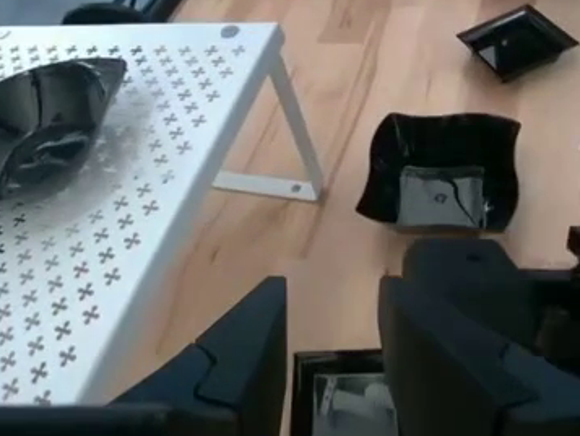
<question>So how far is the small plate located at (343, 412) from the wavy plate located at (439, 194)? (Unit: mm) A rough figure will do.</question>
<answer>Best guess: 151 millimeters.</answer>
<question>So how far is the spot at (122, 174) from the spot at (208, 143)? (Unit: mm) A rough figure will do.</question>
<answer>Best guess: 40 millimeters.</answer>
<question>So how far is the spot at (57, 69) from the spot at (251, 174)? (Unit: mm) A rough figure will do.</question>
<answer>Best guess: 181 millimeters.</answer>
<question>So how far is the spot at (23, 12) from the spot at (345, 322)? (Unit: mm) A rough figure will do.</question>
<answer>Best guess: 2845 millimeters.</answer>
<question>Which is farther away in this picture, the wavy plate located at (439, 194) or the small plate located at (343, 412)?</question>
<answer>The wavy plate, by depth.</answer>
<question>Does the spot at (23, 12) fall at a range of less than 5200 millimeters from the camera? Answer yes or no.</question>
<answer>Yes.</answer>
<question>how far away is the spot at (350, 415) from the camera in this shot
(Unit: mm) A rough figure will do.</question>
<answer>Approximately 277 millimeters.</answer>
